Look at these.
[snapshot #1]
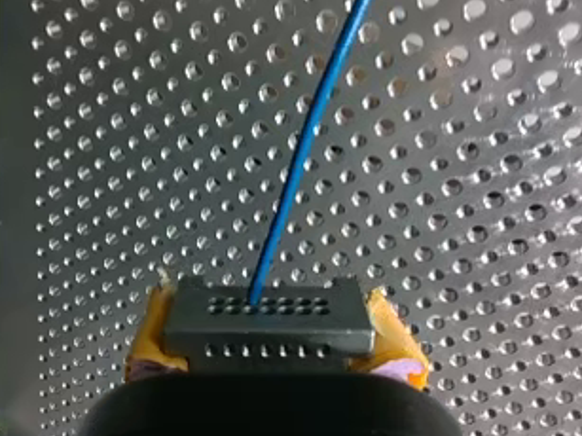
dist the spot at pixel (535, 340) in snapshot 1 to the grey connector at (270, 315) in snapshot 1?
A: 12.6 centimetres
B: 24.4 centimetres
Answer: B
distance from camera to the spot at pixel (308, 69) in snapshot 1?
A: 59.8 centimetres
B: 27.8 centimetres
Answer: B
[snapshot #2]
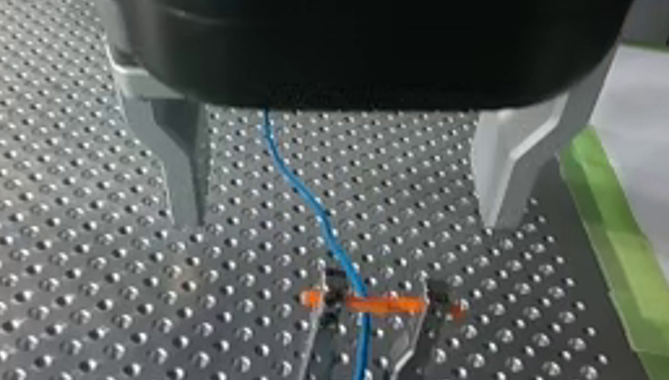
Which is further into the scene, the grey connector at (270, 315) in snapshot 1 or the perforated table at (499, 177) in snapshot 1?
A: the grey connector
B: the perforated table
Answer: B
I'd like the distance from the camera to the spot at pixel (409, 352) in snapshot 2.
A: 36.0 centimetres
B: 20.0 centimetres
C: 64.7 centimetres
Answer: B
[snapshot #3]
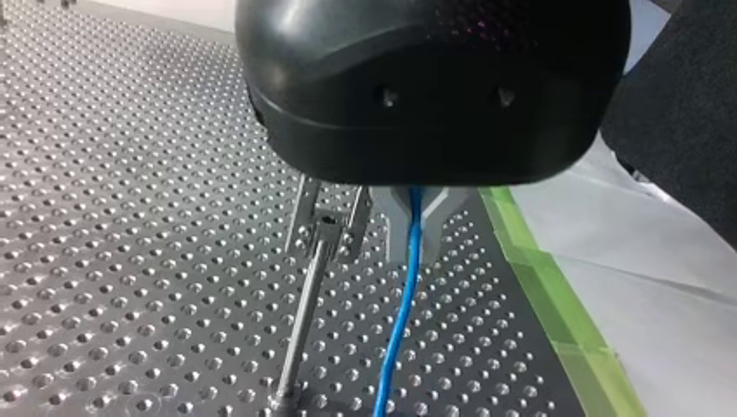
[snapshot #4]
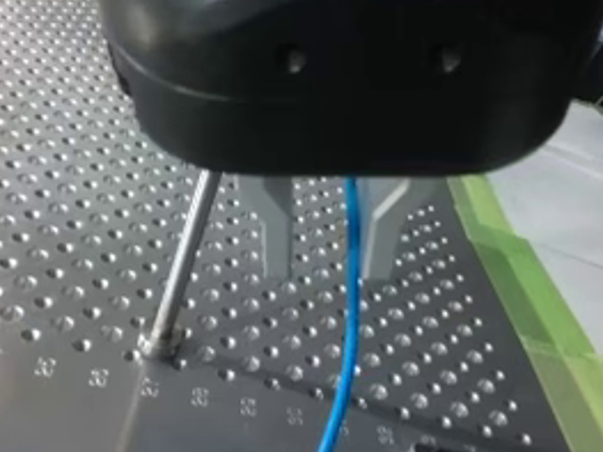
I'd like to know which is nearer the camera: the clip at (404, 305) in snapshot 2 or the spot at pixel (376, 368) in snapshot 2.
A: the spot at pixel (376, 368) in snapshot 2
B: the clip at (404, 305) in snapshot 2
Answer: B
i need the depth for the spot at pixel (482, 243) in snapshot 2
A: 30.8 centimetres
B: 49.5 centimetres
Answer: B
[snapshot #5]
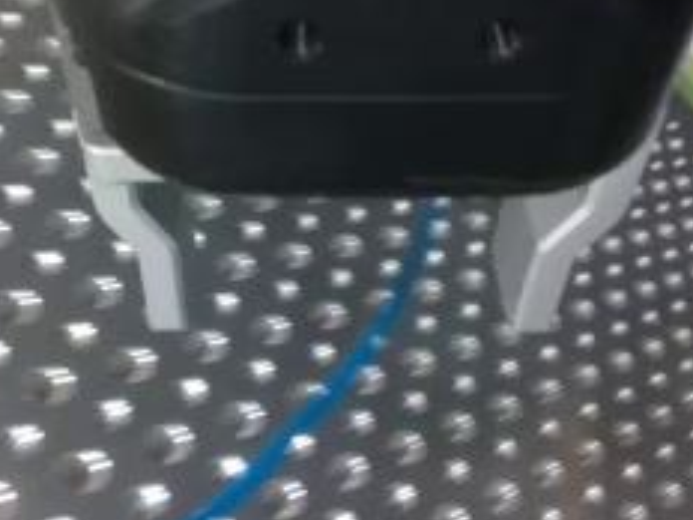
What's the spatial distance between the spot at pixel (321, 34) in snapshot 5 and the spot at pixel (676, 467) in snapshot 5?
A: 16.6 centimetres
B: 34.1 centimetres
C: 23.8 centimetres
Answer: C
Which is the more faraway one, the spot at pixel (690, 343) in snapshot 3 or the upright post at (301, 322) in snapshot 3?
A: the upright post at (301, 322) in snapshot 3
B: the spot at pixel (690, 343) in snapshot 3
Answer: B
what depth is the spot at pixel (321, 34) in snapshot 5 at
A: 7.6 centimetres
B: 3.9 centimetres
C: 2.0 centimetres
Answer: A
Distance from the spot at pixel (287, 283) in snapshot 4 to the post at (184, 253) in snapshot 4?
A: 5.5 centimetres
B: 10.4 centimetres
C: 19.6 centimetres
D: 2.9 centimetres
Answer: B
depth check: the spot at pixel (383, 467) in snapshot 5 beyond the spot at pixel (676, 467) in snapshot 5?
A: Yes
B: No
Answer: B
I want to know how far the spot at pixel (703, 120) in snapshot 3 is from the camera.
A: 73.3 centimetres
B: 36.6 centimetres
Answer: A
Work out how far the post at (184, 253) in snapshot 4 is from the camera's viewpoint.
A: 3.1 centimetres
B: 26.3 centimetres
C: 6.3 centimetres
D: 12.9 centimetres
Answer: B
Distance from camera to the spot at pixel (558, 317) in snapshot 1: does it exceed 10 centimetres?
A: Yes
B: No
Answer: A
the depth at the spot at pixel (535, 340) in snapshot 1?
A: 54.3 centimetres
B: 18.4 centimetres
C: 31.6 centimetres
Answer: C
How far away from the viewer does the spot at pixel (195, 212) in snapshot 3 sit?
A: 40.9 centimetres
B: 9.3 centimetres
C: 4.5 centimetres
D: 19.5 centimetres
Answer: A
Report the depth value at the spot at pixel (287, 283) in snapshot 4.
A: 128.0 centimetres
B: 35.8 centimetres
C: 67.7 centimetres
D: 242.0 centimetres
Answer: B
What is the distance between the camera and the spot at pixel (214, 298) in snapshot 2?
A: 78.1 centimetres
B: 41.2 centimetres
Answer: B
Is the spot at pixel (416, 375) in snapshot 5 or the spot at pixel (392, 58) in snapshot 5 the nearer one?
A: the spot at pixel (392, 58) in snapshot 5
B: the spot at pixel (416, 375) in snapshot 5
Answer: A
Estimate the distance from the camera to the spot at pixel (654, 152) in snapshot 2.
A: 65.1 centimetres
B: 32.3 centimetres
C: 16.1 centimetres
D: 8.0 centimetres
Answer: A
